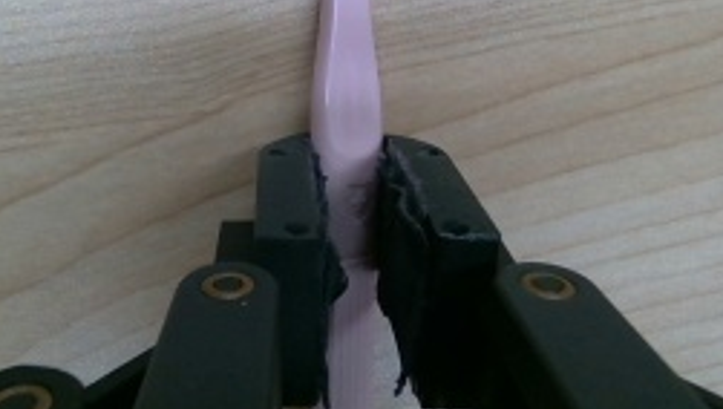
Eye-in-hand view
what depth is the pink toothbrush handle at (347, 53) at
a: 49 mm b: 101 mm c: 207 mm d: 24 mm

b

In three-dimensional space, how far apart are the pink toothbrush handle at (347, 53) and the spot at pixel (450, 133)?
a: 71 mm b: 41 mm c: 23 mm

c

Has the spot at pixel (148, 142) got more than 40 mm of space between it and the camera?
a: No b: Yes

b

